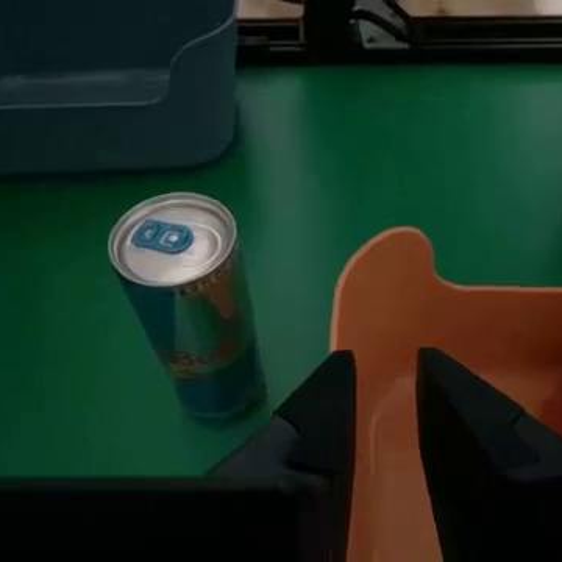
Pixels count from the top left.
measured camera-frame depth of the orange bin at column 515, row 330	11.2 in
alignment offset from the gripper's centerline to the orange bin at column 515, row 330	3.8 in right, then 2.7 in down
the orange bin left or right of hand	Right
